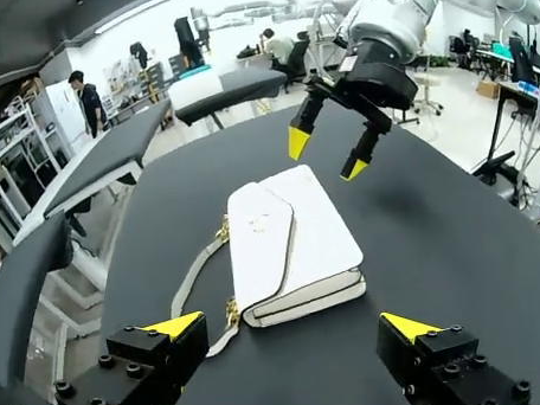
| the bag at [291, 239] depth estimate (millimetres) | 272 |
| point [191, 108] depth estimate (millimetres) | 1399 |
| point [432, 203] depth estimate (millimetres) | 331 |
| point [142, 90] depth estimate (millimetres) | 4423 |
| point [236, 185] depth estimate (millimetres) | 506 |
